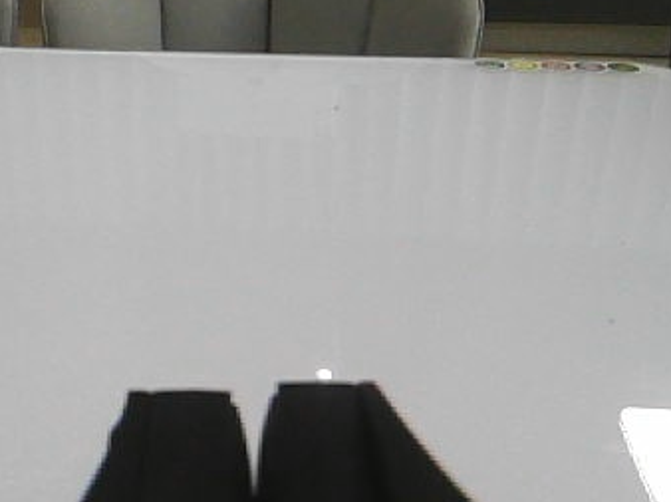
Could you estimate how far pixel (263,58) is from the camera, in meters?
0.858
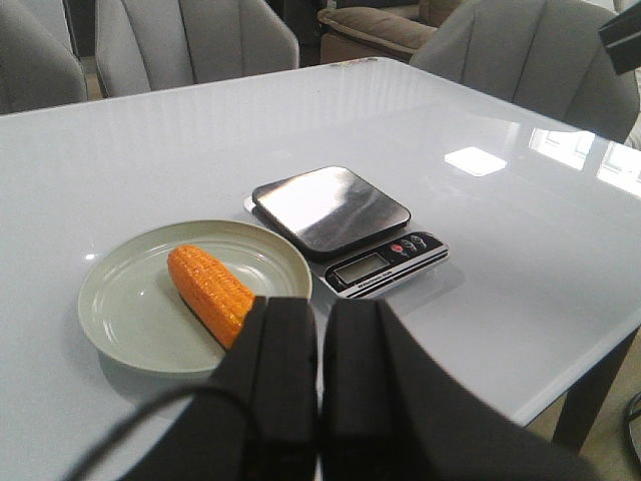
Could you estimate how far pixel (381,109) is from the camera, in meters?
0.901
